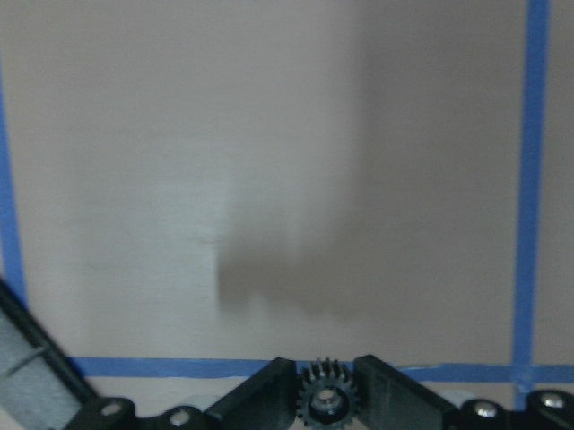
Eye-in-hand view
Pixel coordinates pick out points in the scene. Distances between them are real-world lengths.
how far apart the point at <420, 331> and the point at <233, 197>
10.9 cm.
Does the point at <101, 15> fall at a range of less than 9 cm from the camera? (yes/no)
No.
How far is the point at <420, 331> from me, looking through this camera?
19.9 cm.
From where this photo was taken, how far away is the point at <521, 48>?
18.2 cm.
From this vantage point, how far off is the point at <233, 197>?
19.1 cm.
